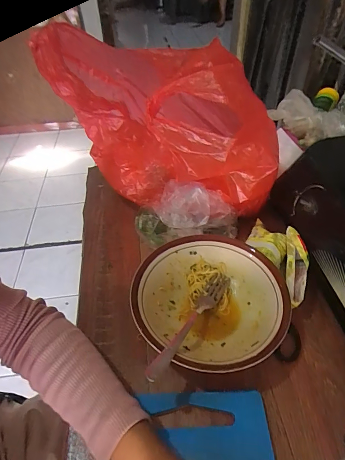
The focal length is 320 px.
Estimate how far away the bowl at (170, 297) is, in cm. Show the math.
Opposite edges: (130, 303), (291, 303)
True span ≈ 19.1 cm
Span in pixels = 291 - 130 = 161 px
Depth = focal length × true span / span in pixels = 320 × 19.1 / 161 = 38.0 cm
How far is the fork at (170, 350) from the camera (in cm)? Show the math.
Opposite edges: (225, 275), (149, 381)
True span ≈ 14.6 cm
Span in pixels = √((225 - 149)² + (381 - 275)²) = 130 px
Depth = focal length × true span / span in pixels = 320 × 14.6 / 130 = 35.9 cm
